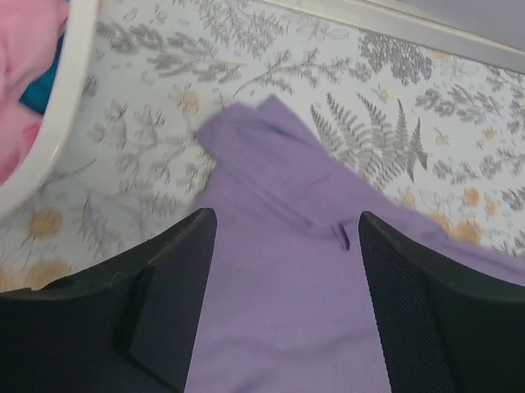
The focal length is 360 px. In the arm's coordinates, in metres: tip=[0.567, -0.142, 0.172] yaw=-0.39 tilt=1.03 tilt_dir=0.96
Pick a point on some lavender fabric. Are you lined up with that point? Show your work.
Lavender fabric: pixel (287, 326)
Going straight down, the gripper lands at: (225, 217)
Error right in the picture ≈ 0.053 m
Error up in the picture ≈ -0.087 m
Picture right, in the arm's axes = (cos(yaw), sin(yaw)) = (cos(-0.39), sin(-0.39)) = (0.925, -0.380)
Picture up, in the arm's axes = (-sin(yaw), cos(yaw)) = (0.380, 0.925)
Move = error right · picture right + error up · picture up = 0.053 · (0.925, -0.380) + (-0.087) · (0.380, 0.925) = (0.016, -0.101) m
New position = tip + move = (0.567, -0.142) + (0.016, -0.101) = (0.583, -0.243) m
Distance to move = √(0.016² + (-0.101)²) = 0.102 m
Lined up (within 0.02 m)? 0.102 ≥ 0.02, so no
